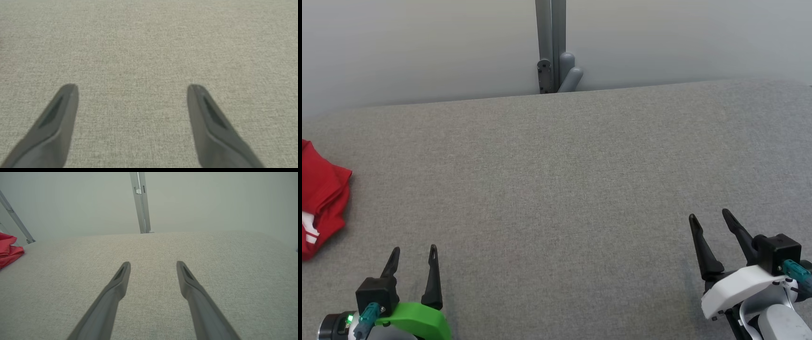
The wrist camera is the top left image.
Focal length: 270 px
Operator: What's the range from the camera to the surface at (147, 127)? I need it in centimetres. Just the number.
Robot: 20.5
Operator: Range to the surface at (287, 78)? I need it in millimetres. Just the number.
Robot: 252
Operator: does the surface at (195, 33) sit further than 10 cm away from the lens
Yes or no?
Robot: Yes
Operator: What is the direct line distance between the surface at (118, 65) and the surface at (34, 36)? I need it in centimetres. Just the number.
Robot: 11.1
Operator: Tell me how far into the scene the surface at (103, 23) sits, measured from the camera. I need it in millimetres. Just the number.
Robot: 320
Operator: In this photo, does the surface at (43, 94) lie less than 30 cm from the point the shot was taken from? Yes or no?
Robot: Yes
